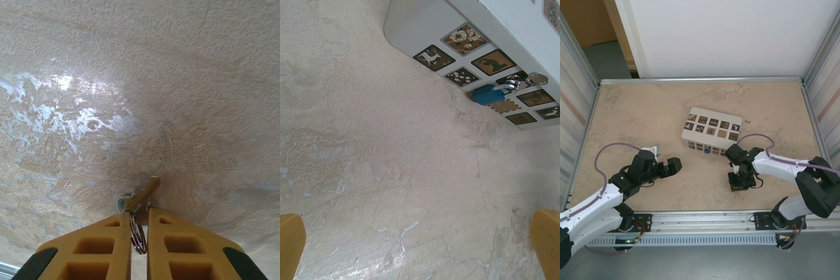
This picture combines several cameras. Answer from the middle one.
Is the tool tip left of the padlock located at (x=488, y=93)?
yes

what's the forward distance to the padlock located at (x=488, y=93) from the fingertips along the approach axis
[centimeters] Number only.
15.6

